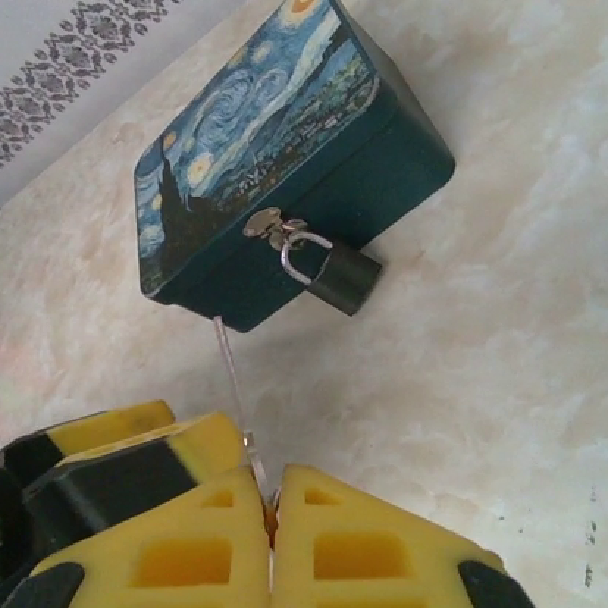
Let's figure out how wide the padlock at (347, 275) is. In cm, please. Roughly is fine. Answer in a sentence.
The breadth of the padlock at (347, 275) is about 3 centimetres.
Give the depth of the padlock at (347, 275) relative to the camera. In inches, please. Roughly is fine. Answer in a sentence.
The padlock at (347, 275) has a depth from the camera of 12 inches.
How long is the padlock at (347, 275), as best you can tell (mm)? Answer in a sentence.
At full length, the padlock at (347, 275) measures close to 52 millimetres.
